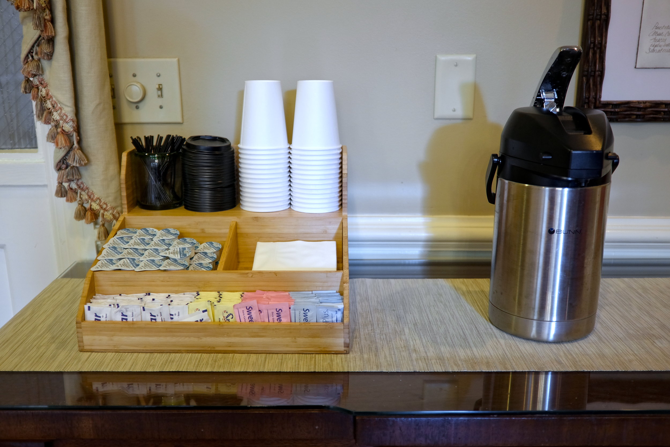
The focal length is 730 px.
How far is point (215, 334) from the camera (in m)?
0.975
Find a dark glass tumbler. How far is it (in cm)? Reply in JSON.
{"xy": [158, 180], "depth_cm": 116.7}
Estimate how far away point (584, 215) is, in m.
0.955
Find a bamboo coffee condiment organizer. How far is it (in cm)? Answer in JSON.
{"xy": [221, 279], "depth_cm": 101.8}
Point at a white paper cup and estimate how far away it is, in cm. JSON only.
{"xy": [315, 115], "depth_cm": 114.2}
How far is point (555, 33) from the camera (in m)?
1.208
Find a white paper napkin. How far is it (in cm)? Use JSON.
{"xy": [295, 256], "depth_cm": 111.9}
